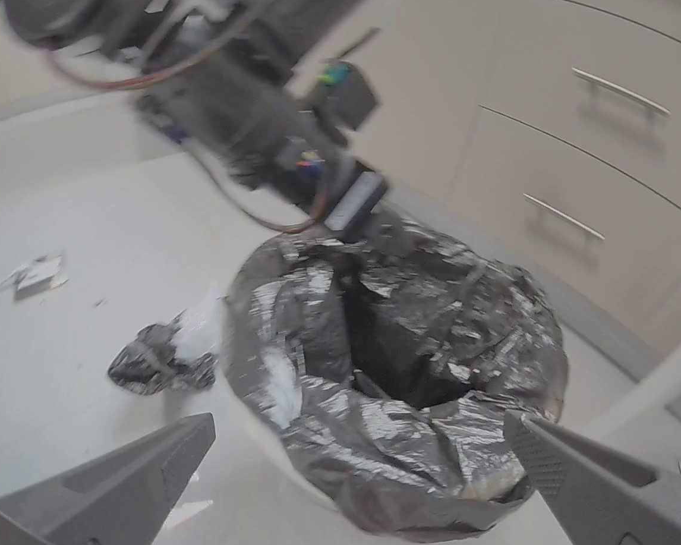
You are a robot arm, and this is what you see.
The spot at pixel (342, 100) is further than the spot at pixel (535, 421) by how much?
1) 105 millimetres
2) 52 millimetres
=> 1)
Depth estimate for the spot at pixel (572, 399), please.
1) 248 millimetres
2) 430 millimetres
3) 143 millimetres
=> 2)
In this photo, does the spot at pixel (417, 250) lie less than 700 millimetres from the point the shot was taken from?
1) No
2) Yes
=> 2)
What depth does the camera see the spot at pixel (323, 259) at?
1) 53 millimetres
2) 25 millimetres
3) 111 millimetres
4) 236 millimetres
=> 4)
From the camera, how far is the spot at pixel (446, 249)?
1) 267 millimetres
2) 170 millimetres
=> 1)
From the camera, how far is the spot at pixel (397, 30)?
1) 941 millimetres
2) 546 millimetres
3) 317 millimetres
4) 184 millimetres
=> 2)
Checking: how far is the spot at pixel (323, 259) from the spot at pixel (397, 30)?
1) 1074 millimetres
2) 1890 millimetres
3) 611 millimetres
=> 3)
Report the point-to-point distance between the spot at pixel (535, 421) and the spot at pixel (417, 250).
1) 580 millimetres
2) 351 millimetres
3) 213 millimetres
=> 3)
